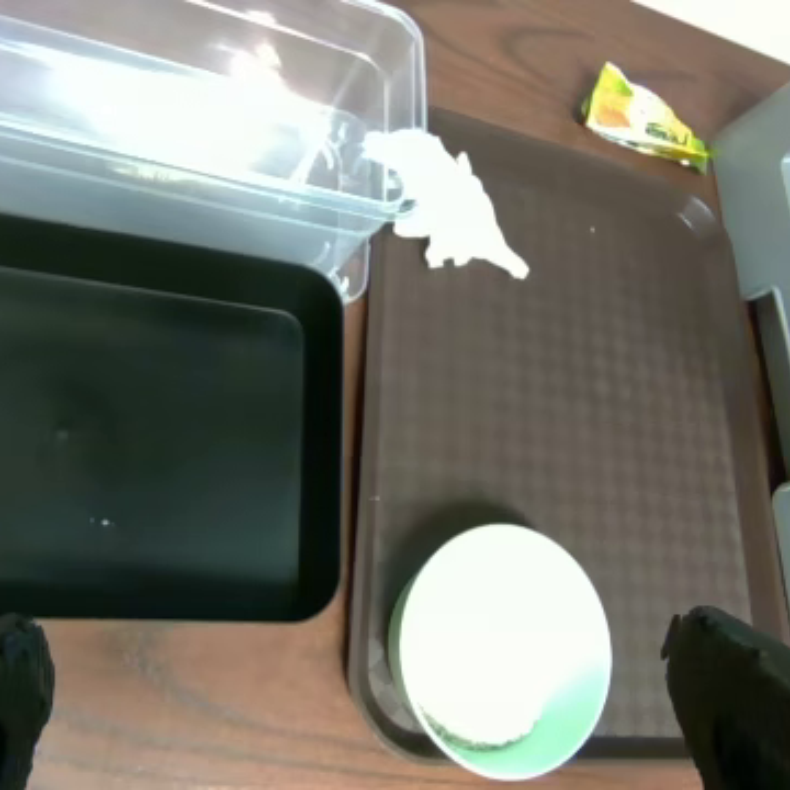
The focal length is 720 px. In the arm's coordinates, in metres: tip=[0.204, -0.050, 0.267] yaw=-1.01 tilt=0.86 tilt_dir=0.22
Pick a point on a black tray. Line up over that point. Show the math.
Black tray: pixel (9, 426)
Going straight down, the gripper lands at: (139, 646)
Gap right in the picture ≈ -0.072 m
Gap up in the picture ≈ 0.102 m
Picture right, in the arm's axes = (cos(yaw), sin(yaw)) = (cos(-1.01), sin(-1.01)) = (0.532, -0.847)
Picture up, in the arm's axes = (-sin(yaw), cos(yaw)) = (0.847, 0.532)
Move = gap right × picture right + gap up × picture up = -0.072 × (0.532, -0.847) + 0.102 × (0.847, 0.532) = (0.048, 0.115) m
Goal = tip + move = (0.204, -0.050) + (0.048, 0.115) = (0.252, 0.065) m
Distance to move = √(0.048² + 0.115²) = 0.125 m
Lined up already (within 0.02 m)? 0.125 ≥ 0.02, so no
